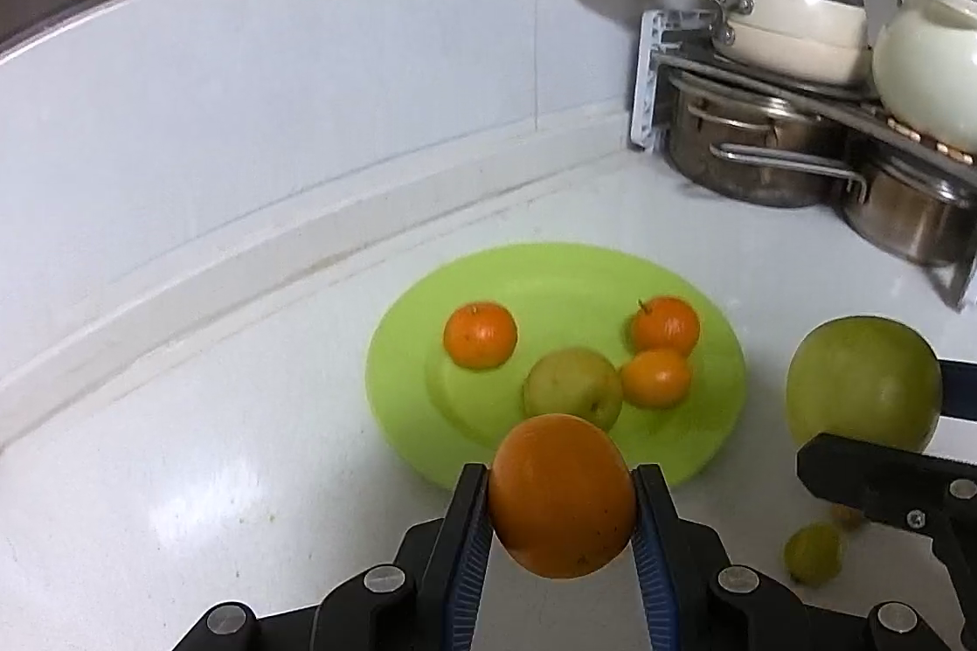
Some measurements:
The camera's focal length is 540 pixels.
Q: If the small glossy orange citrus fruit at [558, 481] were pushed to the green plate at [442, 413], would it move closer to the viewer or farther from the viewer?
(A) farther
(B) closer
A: A
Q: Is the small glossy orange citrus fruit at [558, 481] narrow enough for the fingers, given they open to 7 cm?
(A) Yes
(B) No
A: A
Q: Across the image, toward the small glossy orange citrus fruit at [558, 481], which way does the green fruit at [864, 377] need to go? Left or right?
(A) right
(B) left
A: B
